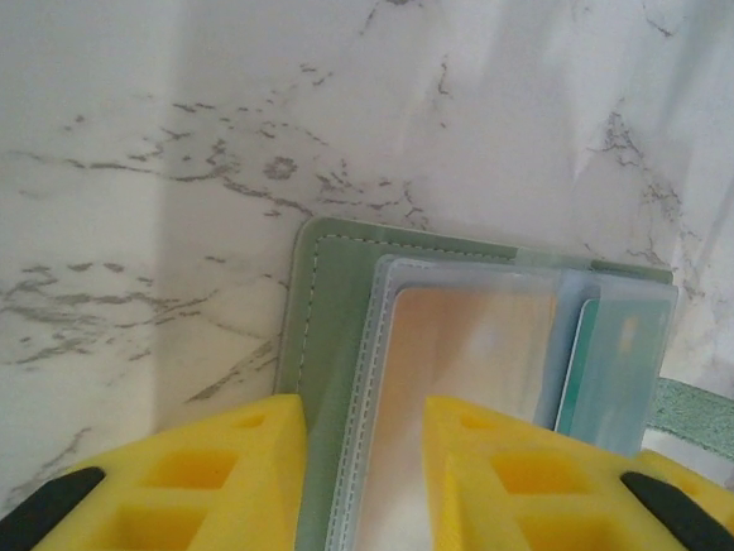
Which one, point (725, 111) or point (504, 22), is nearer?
point (504, 22)

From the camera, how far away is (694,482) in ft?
0.381

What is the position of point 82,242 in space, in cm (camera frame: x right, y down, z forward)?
(-3.9, -0.5, 6.7)

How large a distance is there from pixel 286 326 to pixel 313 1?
0.056 m

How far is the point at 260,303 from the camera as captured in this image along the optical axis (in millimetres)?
86

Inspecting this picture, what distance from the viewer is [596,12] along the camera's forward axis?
0.130 metres

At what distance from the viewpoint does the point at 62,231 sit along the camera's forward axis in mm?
65

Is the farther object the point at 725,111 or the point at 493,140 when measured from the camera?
the point at 725,111

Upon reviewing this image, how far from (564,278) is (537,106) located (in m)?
0.050

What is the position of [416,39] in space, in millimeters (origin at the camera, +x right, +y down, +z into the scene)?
(10, -46, 95)

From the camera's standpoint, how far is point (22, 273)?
6.3 centimetres

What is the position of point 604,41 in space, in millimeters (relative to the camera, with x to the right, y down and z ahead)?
(65, -64, 135)

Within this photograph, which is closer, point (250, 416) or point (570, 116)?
point (250, 416)

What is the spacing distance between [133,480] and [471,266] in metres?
0.083

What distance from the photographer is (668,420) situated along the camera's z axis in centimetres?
19.2

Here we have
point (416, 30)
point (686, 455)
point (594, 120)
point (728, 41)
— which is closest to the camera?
point (416, 30)

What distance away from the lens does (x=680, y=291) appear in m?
0.204

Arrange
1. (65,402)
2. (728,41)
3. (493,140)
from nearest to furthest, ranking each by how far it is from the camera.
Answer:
(65,402) → (493,140) → (728,41)

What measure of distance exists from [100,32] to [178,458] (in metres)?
0.059

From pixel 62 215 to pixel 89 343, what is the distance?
19 mm

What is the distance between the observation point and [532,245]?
133 millimetres

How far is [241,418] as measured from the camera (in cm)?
7.9
